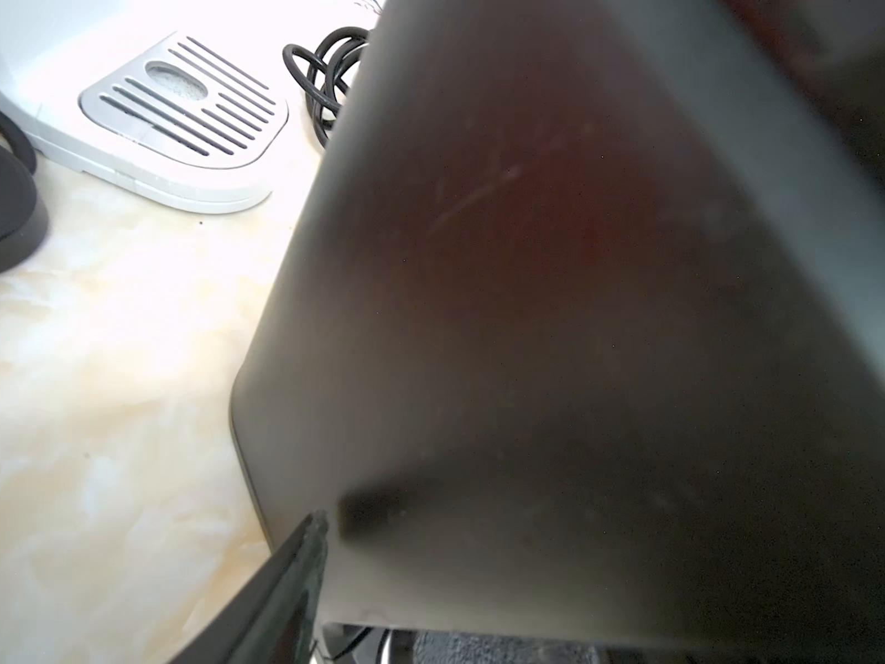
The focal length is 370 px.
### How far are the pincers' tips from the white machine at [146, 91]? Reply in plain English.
Right now, the white machine at [146, 91] is 24.1 cm from the gripper tips.

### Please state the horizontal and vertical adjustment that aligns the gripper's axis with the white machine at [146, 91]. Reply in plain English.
To center the white machine at [146, 91] on the tool axis, the gripper moves 15.6 cm left and 10.2 cm up.

